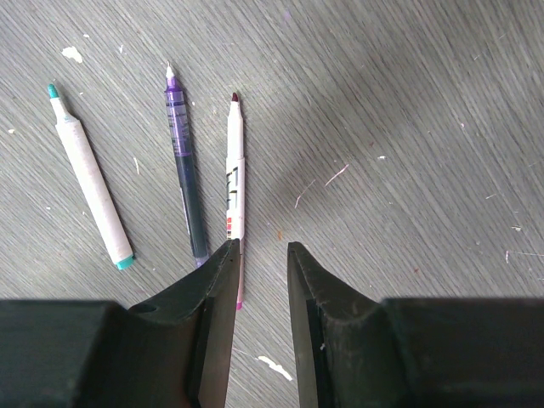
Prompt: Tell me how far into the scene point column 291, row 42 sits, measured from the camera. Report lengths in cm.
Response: 16.0 cm

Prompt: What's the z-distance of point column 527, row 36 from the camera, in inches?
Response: 5.9 in

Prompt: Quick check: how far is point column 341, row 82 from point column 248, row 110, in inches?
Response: 1.9 in

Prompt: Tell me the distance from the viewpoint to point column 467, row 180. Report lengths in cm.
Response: 17.6 cm

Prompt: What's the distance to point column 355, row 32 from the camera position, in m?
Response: 0.155 m

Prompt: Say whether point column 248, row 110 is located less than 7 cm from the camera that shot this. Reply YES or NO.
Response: NO

